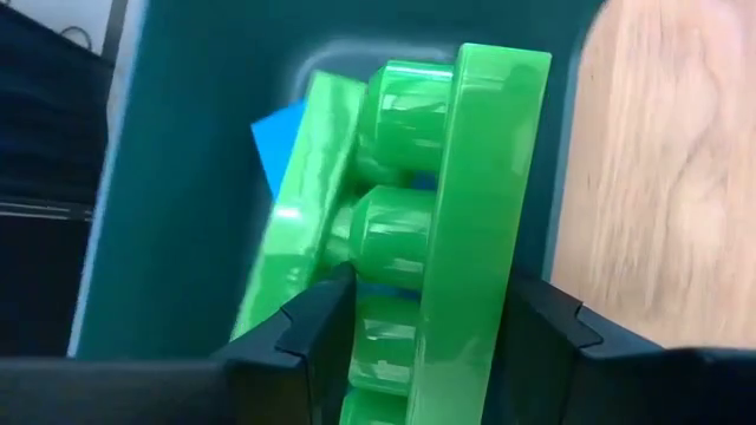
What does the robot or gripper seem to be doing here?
Picking up or placing a toy brick
Hey, is the long green studded plastic brick at 466,224 within 1.9 cm of your fingertips right now? Reply YES or NO.
NO.
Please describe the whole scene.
A black gripper is around a bright green plastic brick with big round studs, over a dark teal bin. Another green piece and a bit of something blue are also in the bin. There is a pale wooden surface on the right and something dark on the left.
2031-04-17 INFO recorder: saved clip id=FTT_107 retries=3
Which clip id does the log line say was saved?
FTT_107
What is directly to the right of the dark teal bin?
A light wooden surface
